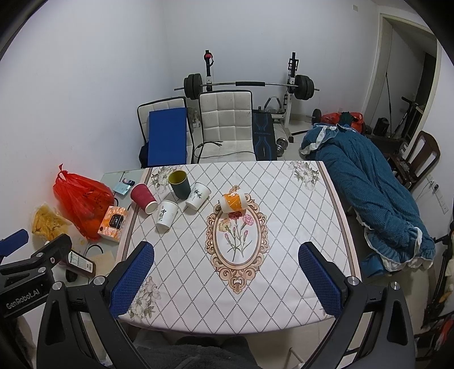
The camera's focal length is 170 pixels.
Input: How long is it, the dark green cup at (178, 181)?
Output: My estimate is 120 mm.
Input: whats closer to the camera the dark green cup at (178, 181) or the blue quilted blanket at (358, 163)
Output: The dark green cup is closer to the camera.
Input: How far is the blue board at (167, 123) located from the orange-and-white cup at (234, 201)?
Output: roughly 930 mm
Input: How far away from the viewer does the blue board sit?
Output: Roughly 1176 mm.
Input: How wide is the orange-and-white cup at (234, 201), so I know how far to open the claw?
Output: That'd be about 91 mm.
Input: Give the 3D distance separating the dark green cup at (178, 181) and the blue quilted blanket at (358, 163).
Output: approx 1585 mm
